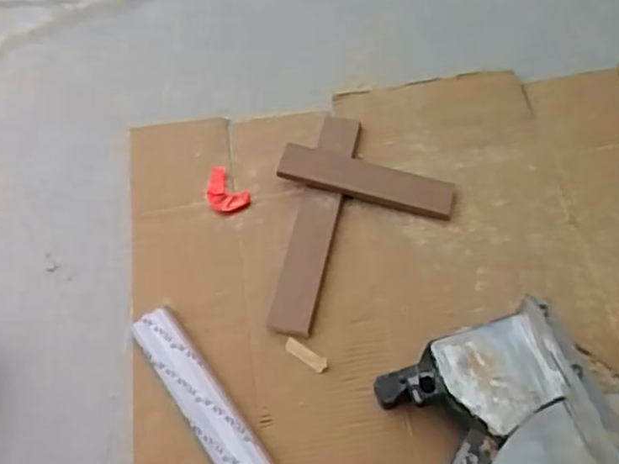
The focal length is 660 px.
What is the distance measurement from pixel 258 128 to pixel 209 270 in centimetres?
21.5

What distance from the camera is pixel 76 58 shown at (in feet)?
3.14

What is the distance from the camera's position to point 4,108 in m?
0.92

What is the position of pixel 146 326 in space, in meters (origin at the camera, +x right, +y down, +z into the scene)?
(-0.178, 0.103, 0.720)

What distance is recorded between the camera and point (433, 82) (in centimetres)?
87.2

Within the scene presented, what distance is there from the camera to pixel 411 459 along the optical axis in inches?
25.36

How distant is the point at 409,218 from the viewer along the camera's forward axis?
777 mm

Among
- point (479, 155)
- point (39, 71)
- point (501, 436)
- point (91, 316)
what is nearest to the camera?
point (501, 436)

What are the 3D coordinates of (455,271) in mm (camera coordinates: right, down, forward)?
(166, 44, 744)

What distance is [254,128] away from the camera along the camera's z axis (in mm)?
862

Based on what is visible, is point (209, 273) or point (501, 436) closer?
point (501, 436)

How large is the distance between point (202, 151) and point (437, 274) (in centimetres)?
33.9

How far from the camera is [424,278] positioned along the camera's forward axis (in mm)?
742

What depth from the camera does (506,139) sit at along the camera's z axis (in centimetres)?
82.6

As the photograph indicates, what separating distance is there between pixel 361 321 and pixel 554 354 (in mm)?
213

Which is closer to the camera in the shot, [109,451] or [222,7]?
[109,451]

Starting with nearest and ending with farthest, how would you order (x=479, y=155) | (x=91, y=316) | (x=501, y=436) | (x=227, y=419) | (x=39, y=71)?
1. (x=501, y=436)
2. (x=227, y=419)
3. (x=91, y=316)
4. (x=479, y=155)
5. (x=39, y=71)

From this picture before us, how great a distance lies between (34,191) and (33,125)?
11.2cm

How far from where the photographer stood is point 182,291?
0.74 metres

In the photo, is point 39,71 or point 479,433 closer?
point 479,433

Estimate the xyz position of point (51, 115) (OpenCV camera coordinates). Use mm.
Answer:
(-356, -161, 912)

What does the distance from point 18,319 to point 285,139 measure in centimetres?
38.1

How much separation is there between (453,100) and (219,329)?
42.4 centimetres
